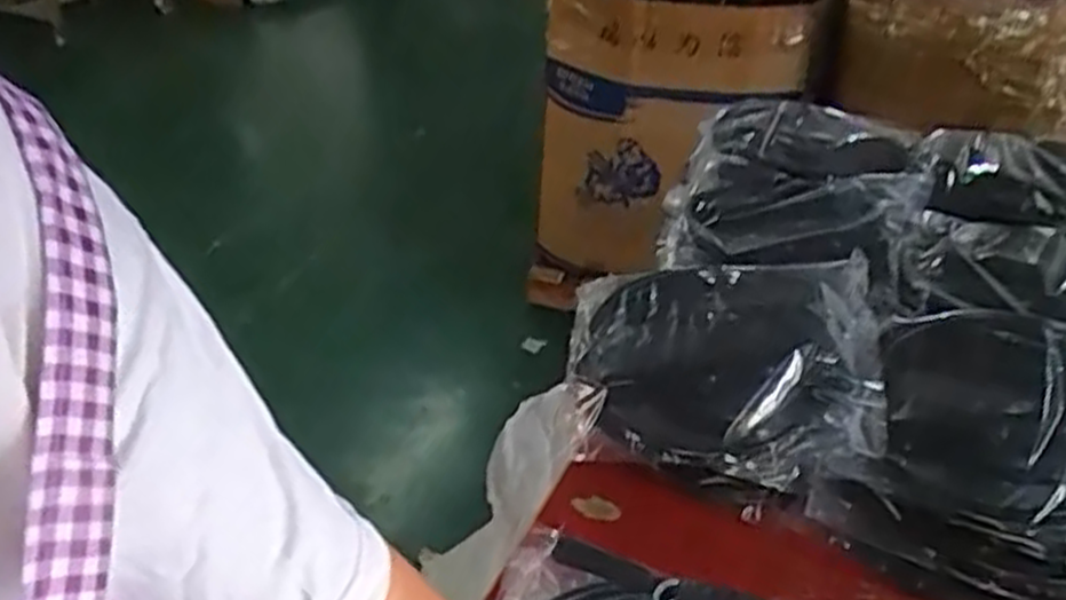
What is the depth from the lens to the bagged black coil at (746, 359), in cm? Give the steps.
Opposite edges: (569, 372), (881, 372)
True size across the view: about 29.2 cm
Size in pixels = 881 - 569 = 312 px
Focal length: about 910 px
Depth = focal length * true size / size in pixels = 910 * 29.2 / 312 = 85.2 cm
